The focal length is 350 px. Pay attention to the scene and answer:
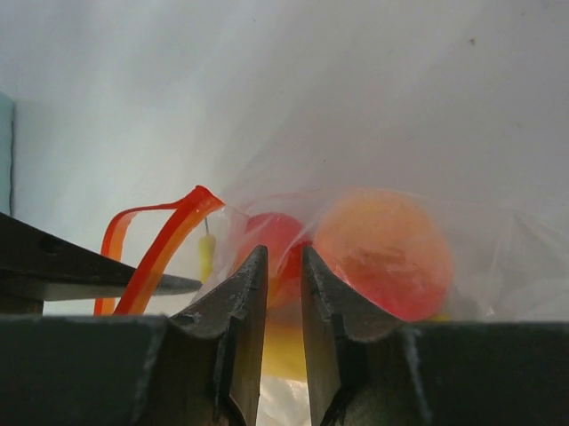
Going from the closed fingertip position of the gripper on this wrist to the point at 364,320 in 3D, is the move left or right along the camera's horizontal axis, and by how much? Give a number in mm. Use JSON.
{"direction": "right", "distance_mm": 18}

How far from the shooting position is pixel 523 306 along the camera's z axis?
0.591 ft

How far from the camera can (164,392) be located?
0.106 feet

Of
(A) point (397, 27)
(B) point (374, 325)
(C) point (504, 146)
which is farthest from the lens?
(A) point (397, 27)

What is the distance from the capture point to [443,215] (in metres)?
0.20

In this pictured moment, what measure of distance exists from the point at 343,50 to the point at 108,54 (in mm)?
233

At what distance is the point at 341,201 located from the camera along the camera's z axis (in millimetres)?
223

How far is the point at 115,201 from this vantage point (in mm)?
311

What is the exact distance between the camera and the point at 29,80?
1.243 ft

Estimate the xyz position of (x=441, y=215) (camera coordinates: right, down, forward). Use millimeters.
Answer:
(89, 1, 199)

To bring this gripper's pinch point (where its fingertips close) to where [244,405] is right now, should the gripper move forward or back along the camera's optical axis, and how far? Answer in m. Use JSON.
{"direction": "back", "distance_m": 0.078}

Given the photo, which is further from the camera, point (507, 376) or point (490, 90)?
point (490, 90)

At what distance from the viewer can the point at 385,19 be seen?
0.721ft

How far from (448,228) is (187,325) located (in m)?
0.17

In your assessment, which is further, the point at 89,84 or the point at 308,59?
the point at 89,84

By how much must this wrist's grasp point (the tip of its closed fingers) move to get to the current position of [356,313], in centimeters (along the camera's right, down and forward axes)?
(1.8, 0.6, -7.1)

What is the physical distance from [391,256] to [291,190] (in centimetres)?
8.0

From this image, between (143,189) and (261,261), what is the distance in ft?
0.70

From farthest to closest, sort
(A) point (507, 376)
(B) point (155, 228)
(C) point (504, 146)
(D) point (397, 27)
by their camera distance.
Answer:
(B) point (155, 228)
(D) point (397, 27)
(C) point (504, 146)
(A) point (507, 376)

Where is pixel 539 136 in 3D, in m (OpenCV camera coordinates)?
(0.133, -0.041, 0.182)

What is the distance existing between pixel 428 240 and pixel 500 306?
0.05 meters

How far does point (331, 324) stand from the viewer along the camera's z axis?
0.07 metres

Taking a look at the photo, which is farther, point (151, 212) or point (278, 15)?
point (151, 212)

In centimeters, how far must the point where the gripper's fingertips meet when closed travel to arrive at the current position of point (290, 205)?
9.2

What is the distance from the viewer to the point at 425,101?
20.7 cm

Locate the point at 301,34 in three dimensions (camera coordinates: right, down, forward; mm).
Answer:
(10, -126, 244)

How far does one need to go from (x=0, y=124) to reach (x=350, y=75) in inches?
15.04
